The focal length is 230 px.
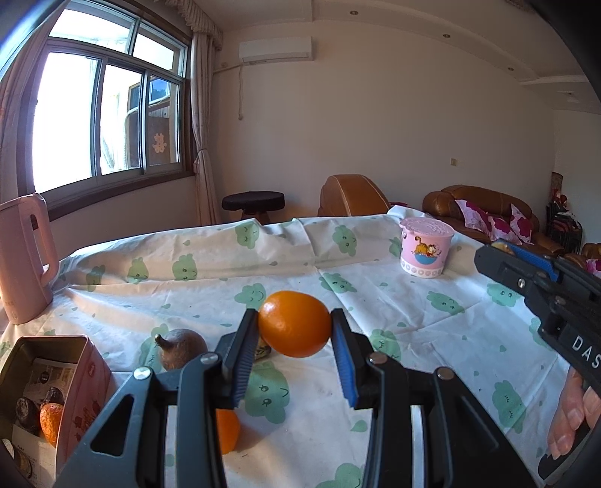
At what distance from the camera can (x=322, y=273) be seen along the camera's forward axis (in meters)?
0.371

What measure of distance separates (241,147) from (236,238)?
2271mm

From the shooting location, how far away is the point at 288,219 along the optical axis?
2561 millimetres

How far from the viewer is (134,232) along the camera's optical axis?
4.335 ft

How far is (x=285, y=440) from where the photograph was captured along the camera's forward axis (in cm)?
13.0

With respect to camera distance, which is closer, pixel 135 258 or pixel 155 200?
pixel 135 258

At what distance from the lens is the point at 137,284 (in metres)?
0.307

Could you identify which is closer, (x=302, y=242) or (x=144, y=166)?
(x=302, y=242)

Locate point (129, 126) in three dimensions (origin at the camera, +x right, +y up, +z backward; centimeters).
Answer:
(-126.2, 100.0, -120.3)

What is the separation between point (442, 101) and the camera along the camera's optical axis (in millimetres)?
1819

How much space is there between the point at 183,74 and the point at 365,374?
8.849 feet

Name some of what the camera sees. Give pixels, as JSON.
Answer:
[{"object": "wrinkled orange fruit", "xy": [50, 422]}, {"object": "pink tin box", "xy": [81, 379]}]

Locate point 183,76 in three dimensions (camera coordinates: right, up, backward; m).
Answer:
(-1.131, 1.849, -1.590)

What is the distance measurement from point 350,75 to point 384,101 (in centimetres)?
47.4

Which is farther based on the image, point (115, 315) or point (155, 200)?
point (155, 200)

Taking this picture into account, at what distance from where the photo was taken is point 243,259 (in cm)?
37.1

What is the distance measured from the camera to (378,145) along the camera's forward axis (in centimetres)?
216.5

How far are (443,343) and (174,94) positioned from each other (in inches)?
102.35
